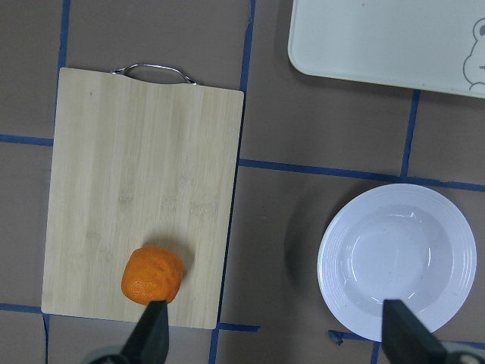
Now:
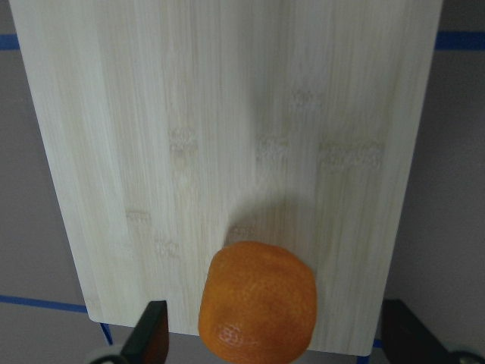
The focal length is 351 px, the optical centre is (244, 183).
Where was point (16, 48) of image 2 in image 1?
[51, 145]
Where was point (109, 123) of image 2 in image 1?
[90, 184]
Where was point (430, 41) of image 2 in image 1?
[232, 163]
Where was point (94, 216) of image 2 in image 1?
[66, 235]
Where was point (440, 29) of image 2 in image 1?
[240, 158]
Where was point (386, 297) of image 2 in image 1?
[224, 291]
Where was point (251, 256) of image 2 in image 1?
[153, 250]
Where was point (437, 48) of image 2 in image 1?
[239, 165]
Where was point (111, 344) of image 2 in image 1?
[47, 340]
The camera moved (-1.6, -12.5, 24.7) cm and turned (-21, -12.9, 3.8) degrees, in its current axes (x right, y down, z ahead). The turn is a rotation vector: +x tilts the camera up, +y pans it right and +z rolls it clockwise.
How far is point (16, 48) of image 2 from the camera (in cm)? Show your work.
Same point in image 1: (51, 145)
Lens distortion: small
Without the rotation = (51, 145) rotated by (21, 12.9, -3.8) degrees = (124, 25)
Disparity in x = 124 - 16 = 108 px
Pixels from centre = 124 - 244 = -120 px
Depth = (focal length * move right - pixels from centre * move ahead) / disparity = (351 * (-1.6) - (-120) * 24.7) / 108 = (-561.6 - (-2964)) / 108 = 2402.4 / 108 = 22.2 cm
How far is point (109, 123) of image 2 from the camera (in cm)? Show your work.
Same point in image 1: (90, 184)
Lens distortion: small
Without the rotation = (90, 184) rotated by (21, 12.9, -3.8) degrees = (167, 62)
Disparity in y = 62 - 123 = -61 px
Pixels from centre = 62 - 183 = -121 px
Depth = (focal length * move down - pixels from centre * move ahead) / disparity = (351 * (-12.5) - (-121) * 24.7) / (-61) = (-4387.5 - (-2988.7)) / (-61) = -1398.8 / (-61) = 22.9 cm
